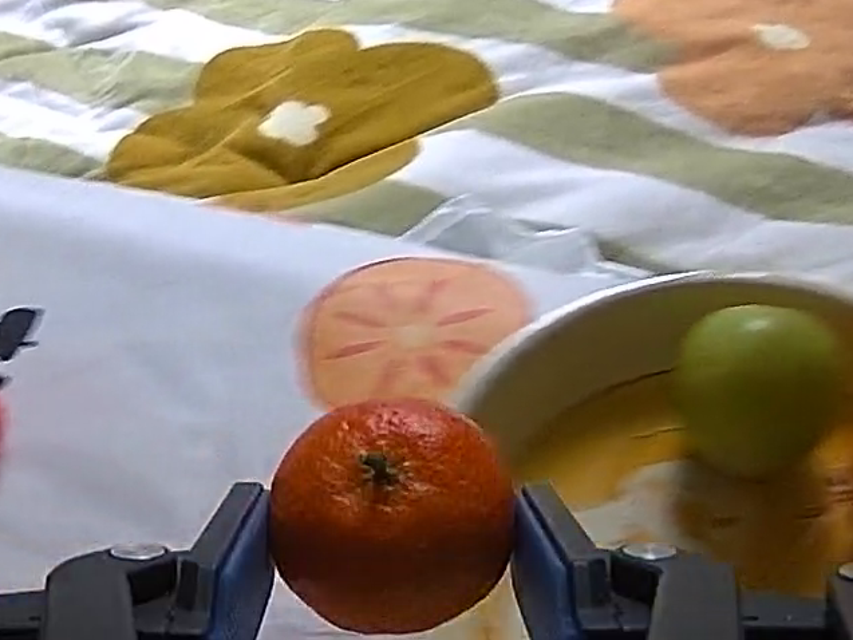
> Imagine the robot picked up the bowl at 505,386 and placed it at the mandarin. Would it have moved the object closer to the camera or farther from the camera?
closer
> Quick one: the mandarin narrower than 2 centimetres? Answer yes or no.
no
